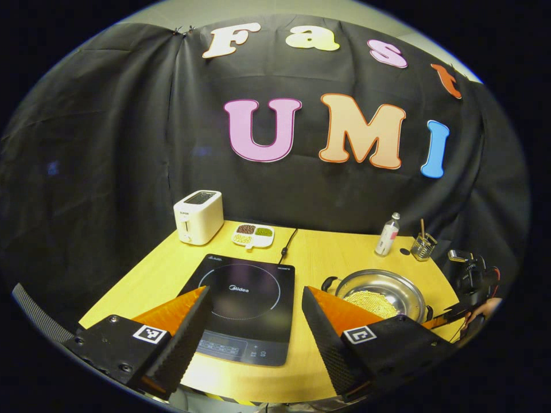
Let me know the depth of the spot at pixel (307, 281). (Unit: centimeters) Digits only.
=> 48.7
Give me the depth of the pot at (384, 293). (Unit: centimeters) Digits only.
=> 39.3
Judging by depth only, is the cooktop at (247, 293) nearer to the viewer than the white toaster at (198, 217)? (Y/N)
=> Y
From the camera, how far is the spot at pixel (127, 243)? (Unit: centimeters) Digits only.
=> 63.2
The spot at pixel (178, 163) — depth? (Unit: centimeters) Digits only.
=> 76.5
